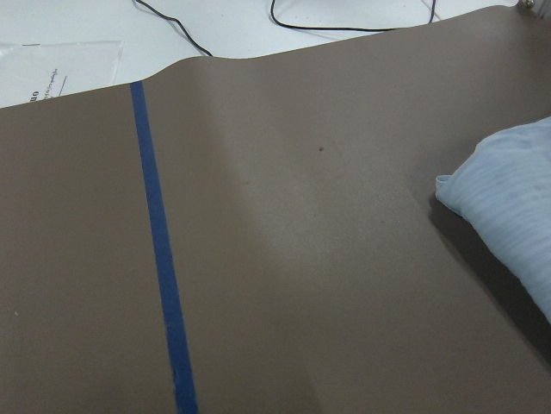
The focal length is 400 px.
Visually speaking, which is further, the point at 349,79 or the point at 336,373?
the point at 349,79

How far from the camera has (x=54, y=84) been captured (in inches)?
19.31

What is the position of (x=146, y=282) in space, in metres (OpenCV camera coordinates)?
(-0.075, 0.042, 0.233)

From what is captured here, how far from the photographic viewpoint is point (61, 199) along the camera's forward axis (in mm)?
266

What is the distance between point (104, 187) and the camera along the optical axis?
0.891ft

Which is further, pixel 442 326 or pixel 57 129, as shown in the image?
pixel 57 129

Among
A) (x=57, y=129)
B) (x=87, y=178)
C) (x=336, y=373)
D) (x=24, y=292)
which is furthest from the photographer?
(x=57, y=129)

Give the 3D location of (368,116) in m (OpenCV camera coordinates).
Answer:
(0.071, -0.071, 0.307)

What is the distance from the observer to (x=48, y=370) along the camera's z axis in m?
0.21

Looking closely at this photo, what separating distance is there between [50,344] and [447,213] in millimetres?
245

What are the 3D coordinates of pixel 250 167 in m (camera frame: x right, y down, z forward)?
(-0.018, -0.029, 0.279)

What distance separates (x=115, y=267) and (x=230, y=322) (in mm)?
78

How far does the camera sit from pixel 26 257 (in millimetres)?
243

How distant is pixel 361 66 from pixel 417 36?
0.230 ft

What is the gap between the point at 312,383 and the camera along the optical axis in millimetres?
201

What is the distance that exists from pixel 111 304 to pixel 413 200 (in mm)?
196

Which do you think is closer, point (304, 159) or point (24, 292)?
point (24, 292)

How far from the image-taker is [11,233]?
0.25m

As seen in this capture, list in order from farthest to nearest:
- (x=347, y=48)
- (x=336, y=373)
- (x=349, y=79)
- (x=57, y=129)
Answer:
(x=347, y=48)
(x=349, y=79)
(x=57, y=129)
(x=336, y=373)

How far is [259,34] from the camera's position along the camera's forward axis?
548 millimetres

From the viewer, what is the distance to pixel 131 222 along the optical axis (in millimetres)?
255

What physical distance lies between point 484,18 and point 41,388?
450 millimetres

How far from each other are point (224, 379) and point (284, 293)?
0.06m
